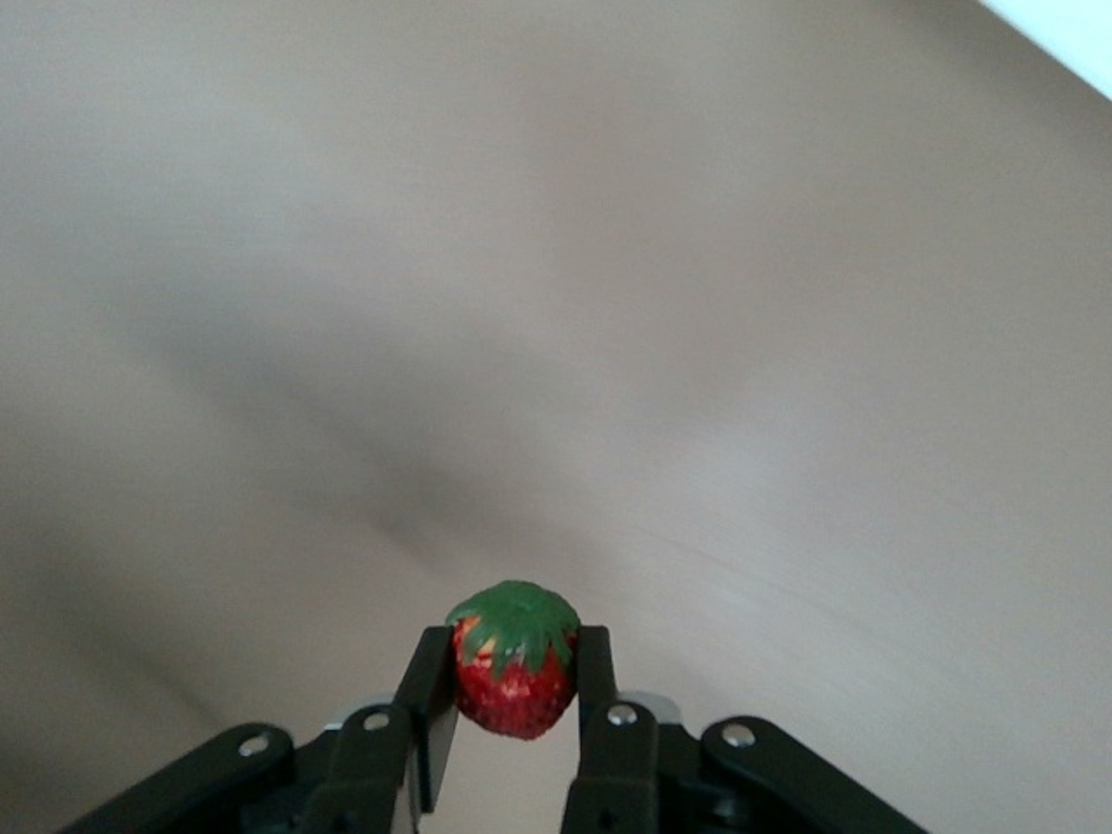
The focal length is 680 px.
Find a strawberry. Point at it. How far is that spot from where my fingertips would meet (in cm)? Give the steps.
Where the fingertips would meet: at (516, 664), depth ≈ 16.4 cm
Strawberry: at (515, 633), depth ≈ 14.0 cm
Ahead = object depth - fingertip depth = 14.0 - 16.4 = -2.4 cm
Right of the fingertips ≈ 0.1 cm
Down from the fingertips ≈ -1.5 cm
Distance = sqrt(ahead^2 + right^2 + down^2) = sqrt((-2.4)^2 + 0.1^2 + (-1.5)^2) = 2.8 cm
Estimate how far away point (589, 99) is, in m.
0.258
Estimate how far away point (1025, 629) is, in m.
0.252
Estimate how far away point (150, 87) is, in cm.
25.7
